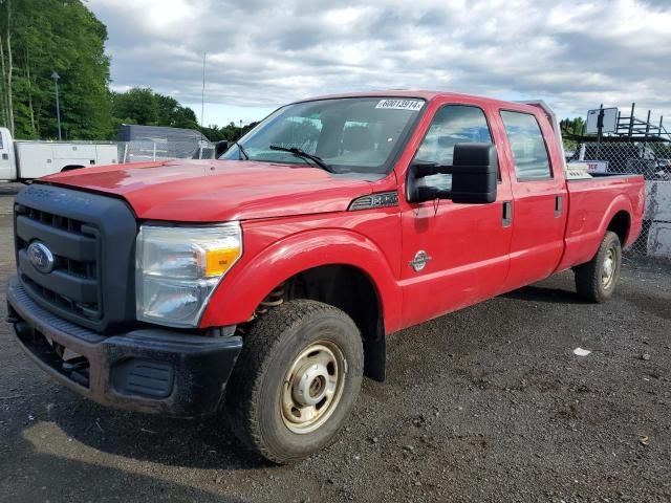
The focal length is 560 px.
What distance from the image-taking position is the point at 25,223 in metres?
2.93

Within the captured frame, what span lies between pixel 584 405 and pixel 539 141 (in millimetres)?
2218

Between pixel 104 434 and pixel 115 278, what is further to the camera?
pixel 104 434

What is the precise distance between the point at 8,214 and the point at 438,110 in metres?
12.2

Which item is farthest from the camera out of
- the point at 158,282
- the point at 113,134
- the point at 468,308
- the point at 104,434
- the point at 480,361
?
the point at 113,134

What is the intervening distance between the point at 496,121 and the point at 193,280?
9.14ft

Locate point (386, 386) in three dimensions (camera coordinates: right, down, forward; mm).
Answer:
(345, 914, 3799)

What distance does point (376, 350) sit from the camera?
329 centimetres

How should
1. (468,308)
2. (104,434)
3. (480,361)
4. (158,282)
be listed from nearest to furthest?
(158,282), (104,434), (480,361), (468,308)

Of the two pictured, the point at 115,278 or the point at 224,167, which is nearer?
the point at 115,278

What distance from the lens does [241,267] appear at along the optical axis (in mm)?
2420

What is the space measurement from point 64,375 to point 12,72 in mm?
47293

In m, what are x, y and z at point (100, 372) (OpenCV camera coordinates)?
(-1.02, 0.53, 2.43)

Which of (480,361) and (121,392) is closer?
(121,392)

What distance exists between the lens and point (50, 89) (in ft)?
157

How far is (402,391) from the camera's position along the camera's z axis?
373 cm

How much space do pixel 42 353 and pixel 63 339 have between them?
0.44 m

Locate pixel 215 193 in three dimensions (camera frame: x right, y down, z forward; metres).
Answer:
(-0.55, -0.27, 2.57)

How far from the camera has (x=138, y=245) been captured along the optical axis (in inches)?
93.2

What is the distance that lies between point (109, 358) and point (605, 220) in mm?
4843

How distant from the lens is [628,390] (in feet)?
12.6

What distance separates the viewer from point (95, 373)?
245cm

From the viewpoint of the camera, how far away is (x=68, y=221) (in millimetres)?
2613
